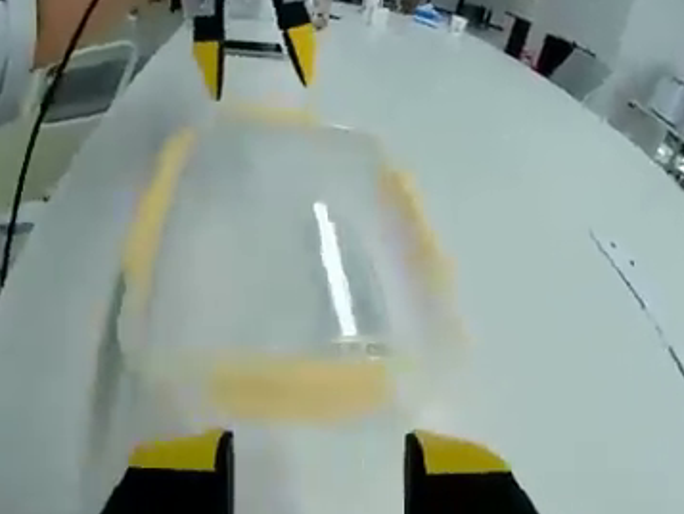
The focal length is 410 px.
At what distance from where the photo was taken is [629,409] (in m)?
0.23

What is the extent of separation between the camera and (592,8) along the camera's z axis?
2.15m

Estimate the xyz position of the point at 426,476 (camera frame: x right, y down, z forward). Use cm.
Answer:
(2.1, 5.1, 8.4)

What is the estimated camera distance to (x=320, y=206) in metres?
0.33

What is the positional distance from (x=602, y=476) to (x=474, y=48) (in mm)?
1386

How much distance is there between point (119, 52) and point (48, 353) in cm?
113.7

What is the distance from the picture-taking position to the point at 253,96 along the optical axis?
0.49 m

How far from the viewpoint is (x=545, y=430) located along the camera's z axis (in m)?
0.21

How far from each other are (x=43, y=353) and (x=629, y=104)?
3251mm

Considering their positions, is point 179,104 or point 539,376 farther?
point 179,104

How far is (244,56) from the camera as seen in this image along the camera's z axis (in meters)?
0.63

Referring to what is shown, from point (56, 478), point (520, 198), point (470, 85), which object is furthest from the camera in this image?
point (470, 85)

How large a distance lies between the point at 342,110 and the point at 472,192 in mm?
208

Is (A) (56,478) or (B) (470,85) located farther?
(B) (470,85)

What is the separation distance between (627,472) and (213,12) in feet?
1.47

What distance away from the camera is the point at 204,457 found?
87mm

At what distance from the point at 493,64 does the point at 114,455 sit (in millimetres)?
1296

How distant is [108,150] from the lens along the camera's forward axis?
0.34 m

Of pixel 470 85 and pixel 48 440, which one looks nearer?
pixel 48 440

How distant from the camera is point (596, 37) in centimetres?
218.7

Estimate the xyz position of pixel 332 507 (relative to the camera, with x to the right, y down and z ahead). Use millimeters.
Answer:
(-3, 116, 163)

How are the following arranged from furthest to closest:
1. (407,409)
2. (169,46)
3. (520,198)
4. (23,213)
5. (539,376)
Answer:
(169,46) → (23,213) → (520,198) → (539,376) → (407,409)

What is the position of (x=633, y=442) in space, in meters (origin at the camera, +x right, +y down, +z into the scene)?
(0.211, 0.130, 0.210)
